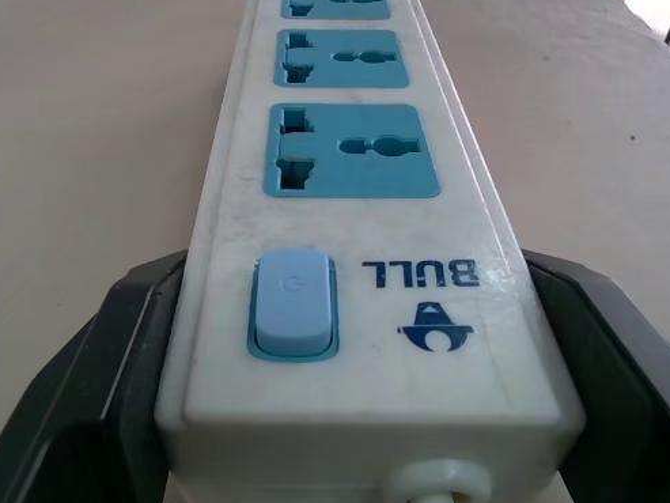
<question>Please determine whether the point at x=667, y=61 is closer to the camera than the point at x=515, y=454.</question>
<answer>no</answer>
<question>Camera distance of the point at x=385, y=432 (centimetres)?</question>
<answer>7 cm</answer>
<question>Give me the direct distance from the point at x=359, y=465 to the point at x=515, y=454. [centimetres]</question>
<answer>2 cm</answer>
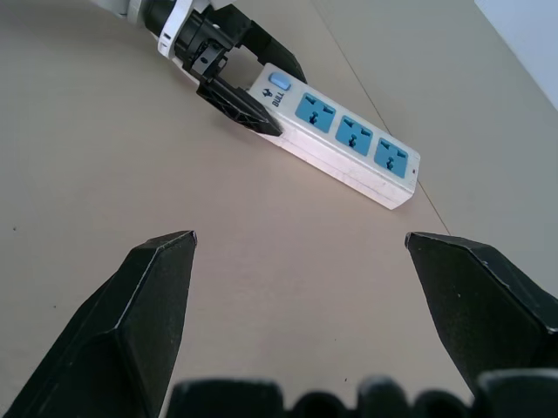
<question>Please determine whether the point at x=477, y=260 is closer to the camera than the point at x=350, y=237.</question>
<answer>yes</answer>
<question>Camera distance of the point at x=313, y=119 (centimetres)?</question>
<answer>31 cm</answer>
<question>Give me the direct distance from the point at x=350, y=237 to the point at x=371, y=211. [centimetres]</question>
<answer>4 cm</answer>
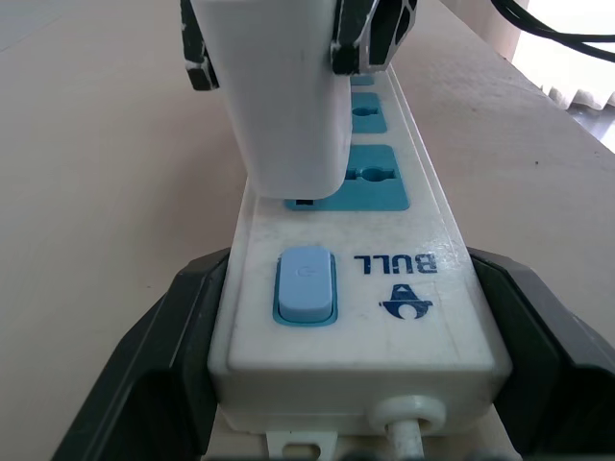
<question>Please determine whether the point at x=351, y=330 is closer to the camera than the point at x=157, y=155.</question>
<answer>yes</answer>
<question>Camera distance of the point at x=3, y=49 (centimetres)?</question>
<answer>32 cm</answer>
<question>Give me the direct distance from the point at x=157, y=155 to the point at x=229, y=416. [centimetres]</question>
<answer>15 cm</answer>
